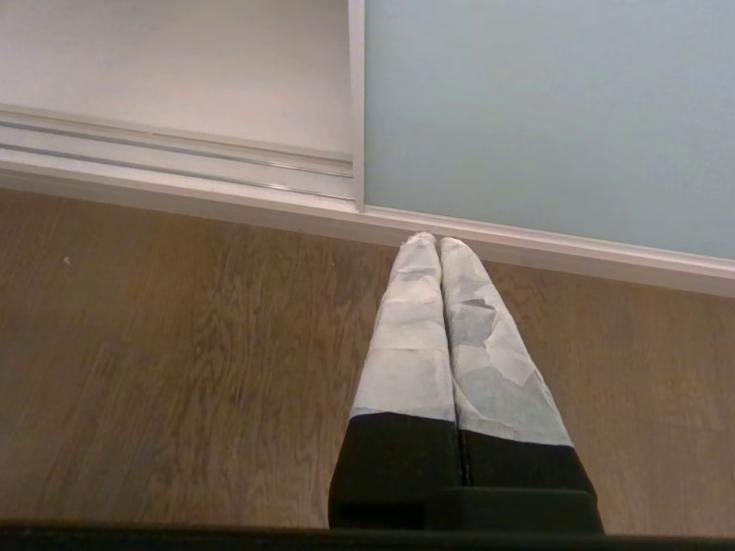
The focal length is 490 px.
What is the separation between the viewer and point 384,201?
0.733 meters

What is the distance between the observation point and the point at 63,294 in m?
0.781

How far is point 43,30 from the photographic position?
0.899 meters

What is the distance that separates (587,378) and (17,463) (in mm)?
825

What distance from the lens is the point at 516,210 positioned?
2.275 ft

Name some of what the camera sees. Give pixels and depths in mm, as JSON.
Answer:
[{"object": "wood floor", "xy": [126, 343], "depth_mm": 751}, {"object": "floor track", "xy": [126, 141], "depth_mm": 816}]

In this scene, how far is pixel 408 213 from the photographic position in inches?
29.54

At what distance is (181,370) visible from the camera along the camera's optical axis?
2.419ft

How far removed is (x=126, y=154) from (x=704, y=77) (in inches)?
31.19

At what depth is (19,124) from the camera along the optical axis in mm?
823

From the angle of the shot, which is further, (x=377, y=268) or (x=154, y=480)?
(x=377, y=268)

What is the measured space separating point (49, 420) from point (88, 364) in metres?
0.088

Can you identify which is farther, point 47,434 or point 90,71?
point 90,71

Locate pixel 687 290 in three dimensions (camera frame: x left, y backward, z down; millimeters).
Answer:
(-544, -803, 25)

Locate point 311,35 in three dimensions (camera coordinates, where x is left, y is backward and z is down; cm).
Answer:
(10.3, -91.4, -44.6)

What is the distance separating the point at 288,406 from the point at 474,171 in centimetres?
42.2

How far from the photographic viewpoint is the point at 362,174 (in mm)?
671

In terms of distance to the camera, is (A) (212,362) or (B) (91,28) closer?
(A) (212,362)
